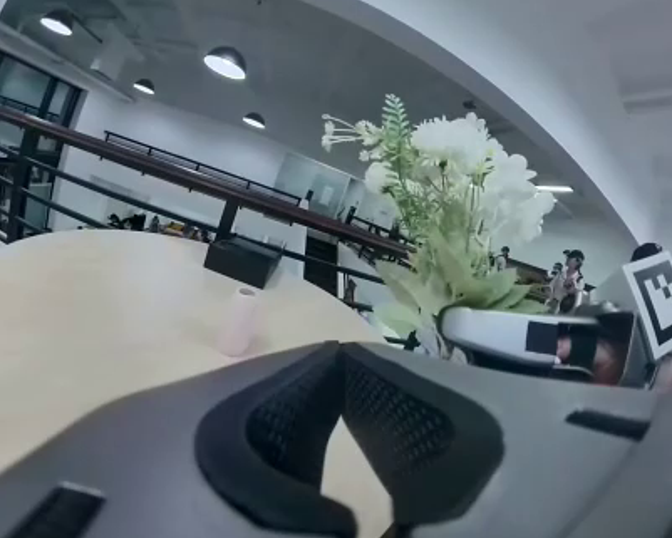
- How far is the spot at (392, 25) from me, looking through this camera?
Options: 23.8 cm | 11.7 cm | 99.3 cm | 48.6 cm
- 99.3 cm
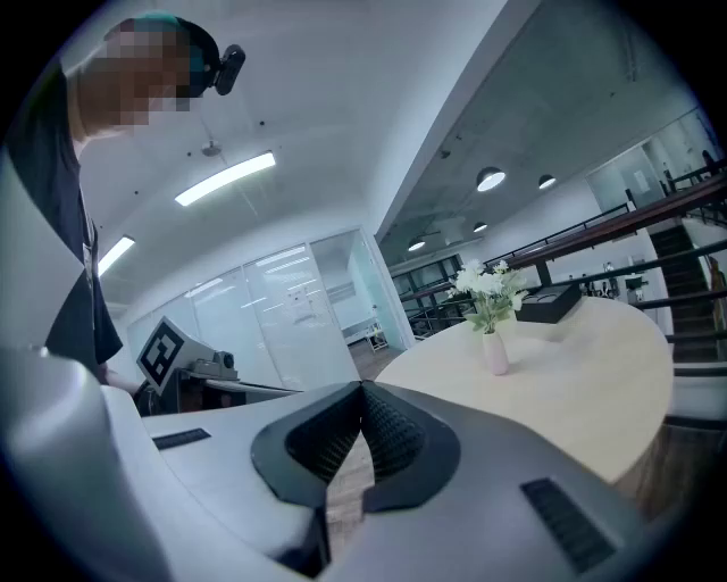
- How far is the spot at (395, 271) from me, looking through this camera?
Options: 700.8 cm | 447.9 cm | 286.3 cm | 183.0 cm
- 447.9 cm
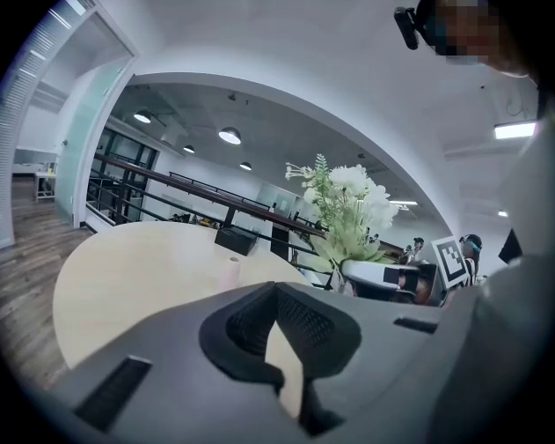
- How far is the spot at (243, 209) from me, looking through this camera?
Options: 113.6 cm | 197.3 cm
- 113.6 cm
